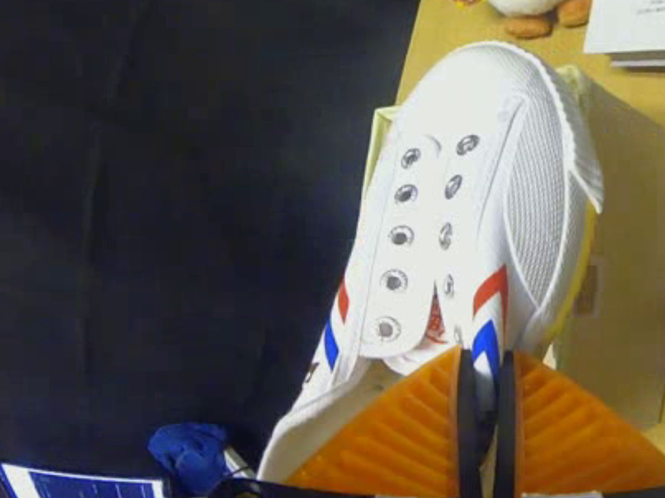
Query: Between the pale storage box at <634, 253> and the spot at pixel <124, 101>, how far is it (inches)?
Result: Estimated: 33.4 in.
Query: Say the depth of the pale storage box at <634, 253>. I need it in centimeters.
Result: About 28.8 cm.
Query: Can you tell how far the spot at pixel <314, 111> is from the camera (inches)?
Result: 41.5 in.
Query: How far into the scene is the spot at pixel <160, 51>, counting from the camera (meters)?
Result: Roughly 0.874 m.
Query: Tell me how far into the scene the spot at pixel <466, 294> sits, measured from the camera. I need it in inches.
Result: 5.6 in, roughly.
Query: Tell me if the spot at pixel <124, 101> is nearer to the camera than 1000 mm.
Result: yes
